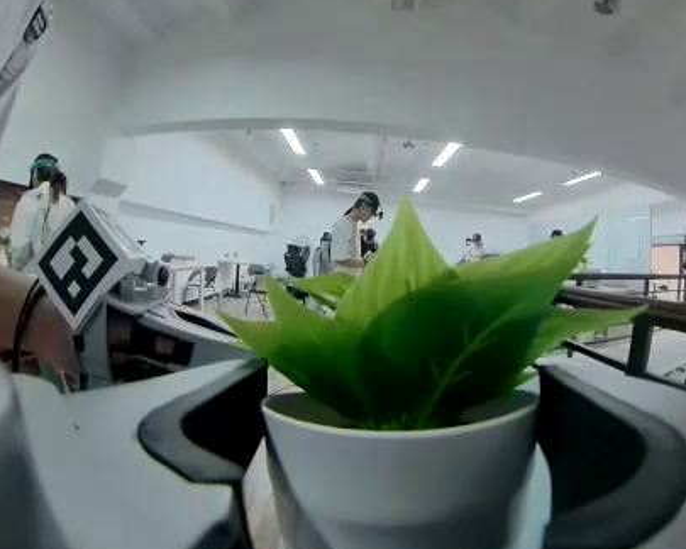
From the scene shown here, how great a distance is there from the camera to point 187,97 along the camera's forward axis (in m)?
1.994

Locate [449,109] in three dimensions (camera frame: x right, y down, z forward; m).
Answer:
(0.871, -1.423, 1.786)

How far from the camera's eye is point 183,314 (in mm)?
221

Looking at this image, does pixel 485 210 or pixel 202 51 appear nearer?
pixel 202 51

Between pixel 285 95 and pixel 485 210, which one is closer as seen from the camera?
pixel 285 95

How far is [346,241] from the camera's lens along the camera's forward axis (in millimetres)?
2268

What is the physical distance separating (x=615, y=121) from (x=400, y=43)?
259.1 centimetres

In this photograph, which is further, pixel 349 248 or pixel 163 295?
pixel 349 248

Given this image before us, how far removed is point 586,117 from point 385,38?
2252mm

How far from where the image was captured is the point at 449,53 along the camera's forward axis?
165.3cm

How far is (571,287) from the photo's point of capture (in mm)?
773

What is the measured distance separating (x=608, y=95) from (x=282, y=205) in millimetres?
6978

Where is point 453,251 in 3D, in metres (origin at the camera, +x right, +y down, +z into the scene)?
(2.843, -0.567, 6.190)

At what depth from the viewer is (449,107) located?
1.783m

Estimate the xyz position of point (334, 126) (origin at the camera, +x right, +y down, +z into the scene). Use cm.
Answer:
(-11.2, -125.0, 198.2)

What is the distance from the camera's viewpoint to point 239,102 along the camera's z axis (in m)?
1.952

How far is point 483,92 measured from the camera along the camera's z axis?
1.708 metres

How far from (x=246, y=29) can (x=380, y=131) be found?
5.550 feet

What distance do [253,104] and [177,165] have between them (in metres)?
2.823

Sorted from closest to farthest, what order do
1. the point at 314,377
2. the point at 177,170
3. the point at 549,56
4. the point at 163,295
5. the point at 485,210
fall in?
1. the point at 314,377
2. the point at 163,295
3. the point at 549,56
4. the point at 177,170
5. the point at 485,210

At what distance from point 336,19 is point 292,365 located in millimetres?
2813

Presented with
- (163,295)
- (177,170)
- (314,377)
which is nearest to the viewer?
(314,377)

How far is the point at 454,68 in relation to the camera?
1.686 metres
